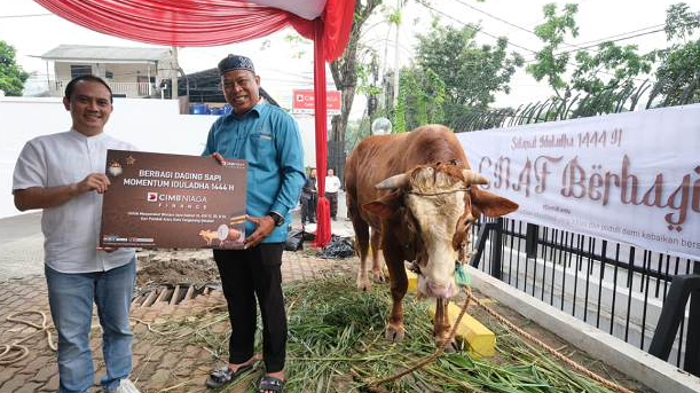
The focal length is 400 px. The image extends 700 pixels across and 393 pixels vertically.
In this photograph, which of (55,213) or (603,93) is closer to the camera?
(55,213)

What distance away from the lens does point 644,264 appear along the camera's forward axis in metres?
3.93

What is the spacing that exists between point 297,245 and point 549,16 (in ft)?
65.2

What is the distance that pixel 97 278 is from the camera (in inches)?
92.0

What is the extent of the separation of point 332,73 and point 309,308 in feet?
29.2

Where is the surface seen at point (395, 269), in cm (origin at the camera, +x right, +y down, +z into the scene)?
(39, 63, 345)

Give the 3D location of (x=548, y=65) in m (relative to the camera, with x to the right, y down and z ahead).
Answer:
(10.37, -6.84, 21.43)

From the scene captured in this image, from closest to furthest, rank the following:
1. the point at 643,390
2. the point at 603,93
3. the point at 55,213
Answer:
the point at 55,213 → the point at 643,390 → the point at 603,93

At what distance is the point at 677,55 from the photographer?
1590 cm

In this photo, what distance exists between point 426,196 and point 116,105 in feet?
56.8

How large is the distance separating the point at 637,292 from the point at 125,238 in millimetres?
5505

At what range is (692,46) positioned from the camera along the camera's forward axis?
603 inches

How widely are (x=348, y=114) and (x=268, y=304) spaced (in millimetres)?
10296

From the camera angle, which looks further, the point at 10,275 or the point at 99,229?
the point at 10,275

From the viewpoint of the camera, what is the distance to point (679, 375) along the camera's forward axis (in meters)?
2.91

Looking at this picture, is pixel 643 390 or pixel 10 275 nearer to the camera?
pixel 643 390

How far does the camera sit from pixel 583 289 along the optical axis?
18.3 feet

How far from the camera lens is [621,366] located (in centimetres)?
326

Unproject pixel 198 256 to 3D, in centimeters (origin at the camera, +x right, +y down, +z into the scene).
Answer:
(-268, 106, 697)

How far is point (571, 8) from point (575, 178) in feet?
65.3

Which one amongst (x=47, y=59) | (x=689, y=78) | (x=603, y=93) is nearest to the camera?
(x=603, y=93)

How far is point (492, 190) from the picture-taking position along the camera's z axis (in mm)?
5910

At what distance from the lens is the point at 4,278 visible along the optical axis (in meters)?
5.50
